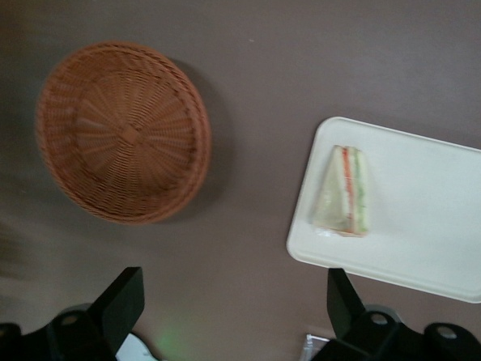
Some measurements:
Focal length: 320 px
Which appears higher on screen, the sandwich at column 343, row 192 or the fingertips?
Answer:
The sandwich at column 343, row 192 is higher in the image.
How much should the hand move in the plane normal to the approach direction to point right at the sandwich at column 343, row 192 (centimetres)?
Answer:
Go 15.4 centimetres to the right and 4.5 centimetres down.
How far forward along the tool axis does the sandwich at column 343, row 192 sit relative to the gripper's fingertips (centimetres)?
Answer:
About 36.6 centimetres, forward only.
